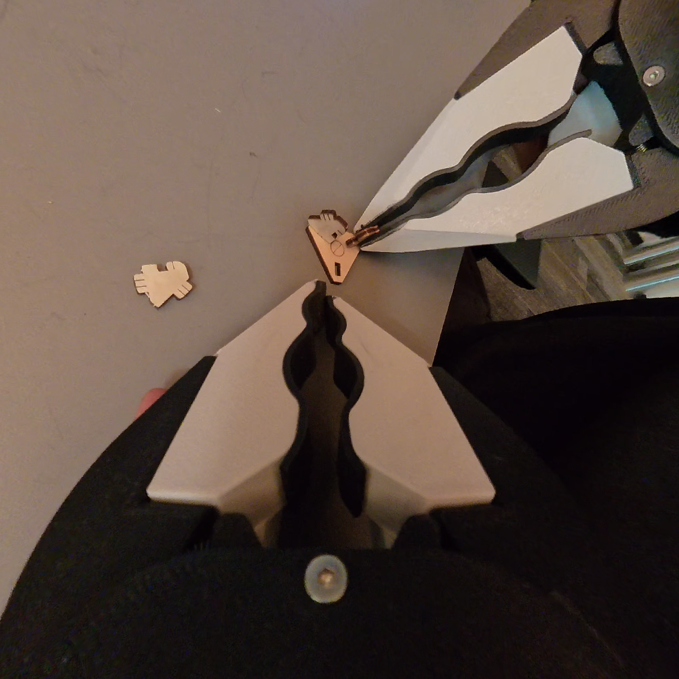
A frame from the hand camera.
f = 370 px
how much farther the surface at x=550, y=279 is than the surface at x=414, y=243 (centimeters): 173
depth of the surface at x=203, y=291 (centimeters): 13
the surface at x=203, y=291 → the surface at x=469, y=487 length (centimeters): 10
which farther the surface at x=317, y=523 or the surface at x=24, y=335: surface at x=317, y=523
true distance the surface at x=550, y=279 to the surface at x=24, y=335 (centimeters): 216
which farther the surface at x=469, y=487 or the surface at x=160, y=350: surface at x=160, y=350
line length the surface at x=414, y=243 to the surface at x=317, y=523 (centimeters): 12
